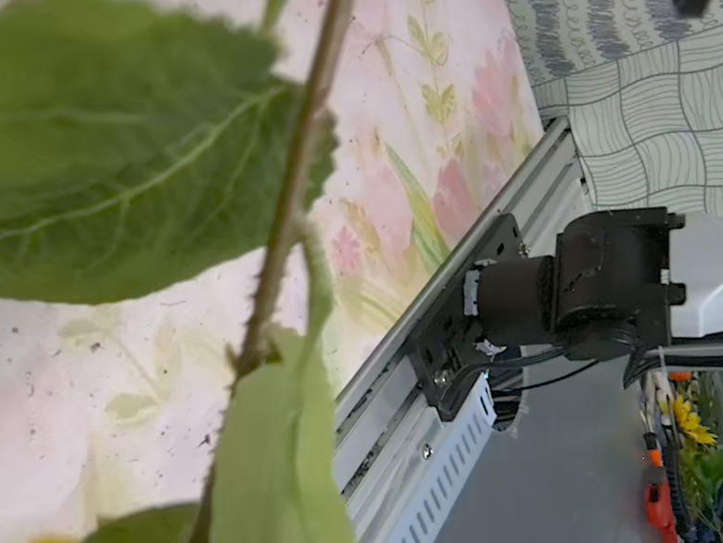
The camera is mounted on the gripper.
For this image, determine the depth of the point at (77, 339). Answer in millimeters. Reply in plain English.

The point at (77, 339) sits 261 millimetres from the camera.

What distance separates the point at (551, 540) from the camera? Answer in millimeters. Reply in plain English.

Looking through the camera, the point at (551, 540) is about 586 millimetres away.

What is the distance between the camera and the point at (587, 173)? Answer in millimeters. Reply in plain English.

The camera sees the point at (587, 173) at a depth of 760 millimetres.

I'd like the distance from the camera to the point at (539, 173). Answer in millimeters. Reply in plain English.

The camera is separated from the point at (539, 173) by 666 millimetres.

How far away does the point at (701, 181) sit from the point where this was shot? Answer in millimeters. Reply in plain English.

The point at (701, 181) appears at a camera distance of 703 millimetres.

